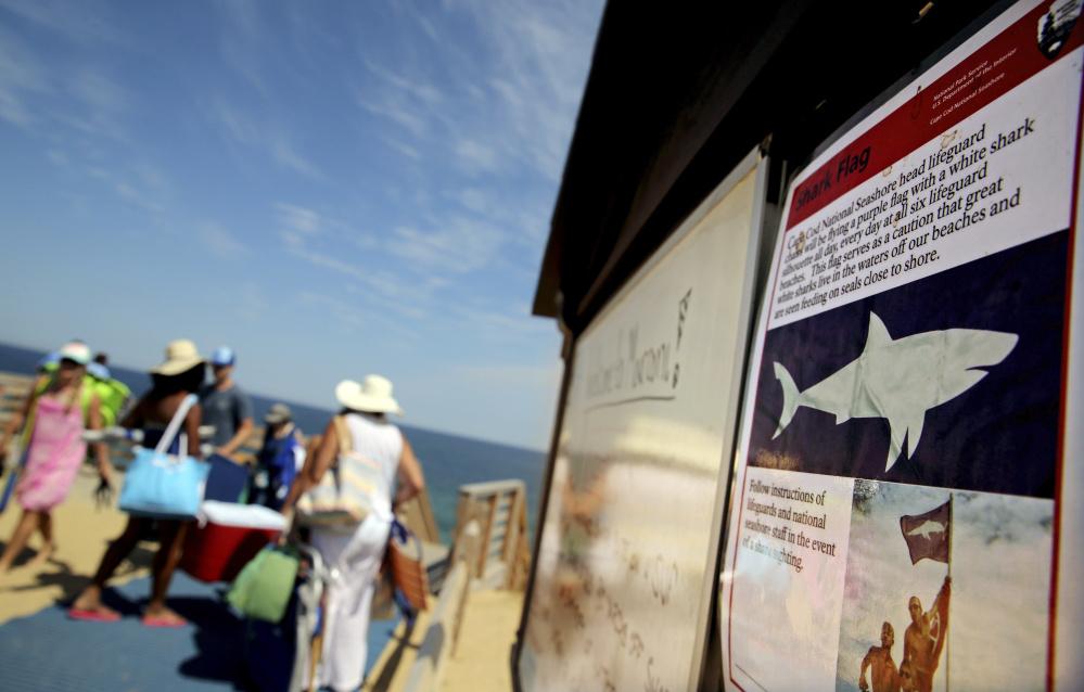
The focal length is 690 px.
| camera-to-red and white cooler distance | 3.92 m |
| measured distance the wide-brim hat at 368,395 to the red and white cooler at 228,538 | 1.14 m |
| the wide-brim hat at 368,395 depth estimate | 3.91 m |
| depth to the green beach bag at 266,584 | 3.40 m |
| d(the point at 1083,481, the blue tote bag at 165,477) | 3.96 m |
